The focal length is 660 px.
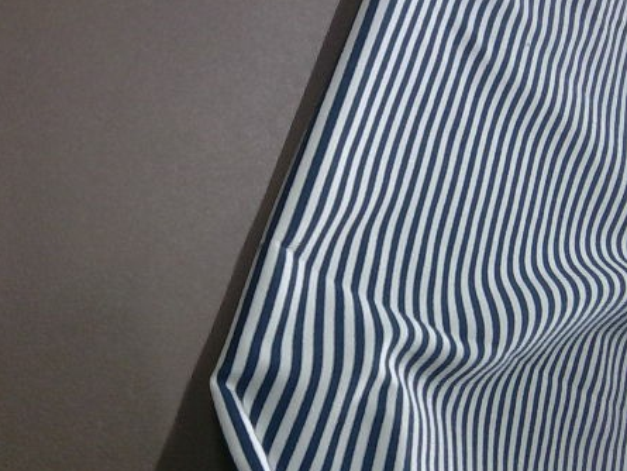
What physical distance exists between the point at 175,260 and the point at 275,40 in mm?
80

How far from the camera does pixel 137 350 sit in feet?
0.55

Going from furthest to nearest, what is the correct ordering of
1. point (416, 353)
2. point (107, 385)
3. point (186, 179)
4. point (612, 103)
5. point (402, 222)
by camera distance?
point (612, 103) → point (402, 222) → point (416, 353) → point (186, 179) → point (107, 385)

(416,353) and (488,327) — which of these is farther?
(488,327)

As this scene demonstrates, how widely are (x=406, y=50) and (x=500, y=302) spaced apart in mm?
96

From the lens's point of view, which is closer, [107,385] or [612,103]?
[107,385]

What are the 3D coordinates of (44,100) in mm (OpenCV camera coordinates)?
(-68, -34, 162)

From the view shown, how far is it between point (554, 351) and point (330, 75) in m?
0.14

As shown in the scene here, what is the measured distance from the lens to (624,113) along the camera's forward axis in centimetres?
32.0

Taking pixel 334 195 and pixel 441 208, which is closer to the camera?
pixel 334 195

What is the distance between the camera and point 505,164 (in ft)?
0.86

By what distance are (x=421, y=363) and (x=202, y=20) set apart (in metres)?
0.12

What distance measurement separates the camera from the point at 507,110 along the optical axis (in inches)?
10.55

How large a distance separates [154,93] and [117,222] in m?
0.04

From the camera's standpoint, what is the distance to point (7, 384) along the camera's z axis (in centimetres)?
14.6

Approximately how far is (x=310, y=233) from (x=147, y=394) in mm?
69

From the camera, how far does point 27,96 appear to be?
16.0 cm

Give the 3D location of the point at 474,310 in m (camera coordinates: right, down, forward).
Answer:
(0.056, 0.026, 0.232)

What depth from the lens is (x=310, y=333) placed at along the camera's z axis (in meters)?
0.19

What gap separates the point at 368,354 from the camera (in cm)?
20.1

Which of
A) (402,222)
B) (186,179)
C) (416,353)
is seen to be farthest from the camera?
(402,222)

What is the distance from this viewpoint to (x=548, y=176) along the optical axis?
11.00 inches

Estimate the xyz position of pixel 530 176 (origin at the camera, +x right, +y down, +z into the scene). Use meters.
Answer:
(0.087, -0.023, 0.272)
